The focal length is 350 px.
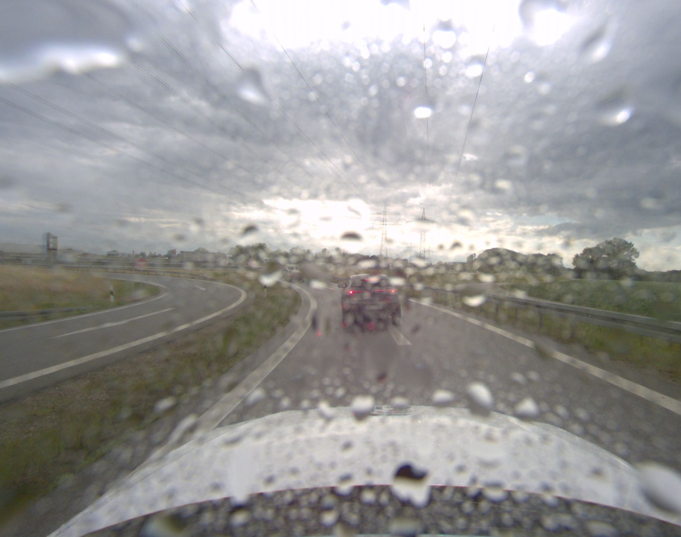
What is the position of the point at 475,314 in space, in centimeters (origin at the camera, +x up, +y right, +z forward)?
(-159, 478, 1170)

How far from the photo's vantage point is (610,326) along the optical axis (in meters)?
5.98

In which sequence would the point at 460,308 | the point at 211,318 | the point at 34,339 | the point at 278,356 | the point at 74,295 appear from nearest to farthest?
the point at 278,356, the point at 34,339, the point at 211,318, the point at 460,308, the point at 74,295

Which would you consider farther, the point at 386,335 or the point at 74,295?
the point at 74,295

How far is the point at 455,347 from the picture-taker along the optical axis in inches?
262

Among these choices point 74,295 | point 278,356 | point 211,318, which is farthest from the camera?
point 74,295

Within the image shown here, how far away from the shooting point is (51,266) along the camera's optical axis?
75061mm

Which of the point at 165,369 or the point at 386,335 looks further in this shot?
the point at 386,335

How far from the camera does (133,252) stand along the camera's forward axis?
1105 inches

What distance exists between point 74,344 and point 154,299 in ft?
51.2

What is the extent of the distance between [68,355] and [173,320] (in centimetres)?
538

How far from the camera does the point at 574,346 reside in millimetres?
6355

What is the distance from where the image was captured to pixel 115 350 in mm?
7257

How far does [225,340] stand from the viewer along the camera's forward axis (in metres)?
7.86

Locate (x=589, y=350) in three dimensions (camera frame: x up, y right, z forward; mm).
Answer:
(-1513, 4676, 6000)

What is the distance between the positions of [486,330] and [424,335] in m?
1.76

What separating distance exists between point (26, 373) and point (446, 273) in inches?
2754

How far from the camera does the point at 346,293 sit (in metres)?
9.67

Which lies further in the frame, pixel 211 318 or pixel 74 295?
pixel 74 295

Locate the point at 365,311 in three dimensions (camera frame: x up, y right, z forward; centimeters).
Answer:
(-117, 74, 959)

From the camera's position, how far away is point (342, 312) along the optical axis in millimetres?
9665

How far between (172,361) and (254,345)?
1822 millimetres

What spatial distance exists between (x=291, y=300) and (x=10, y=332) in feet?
36.1
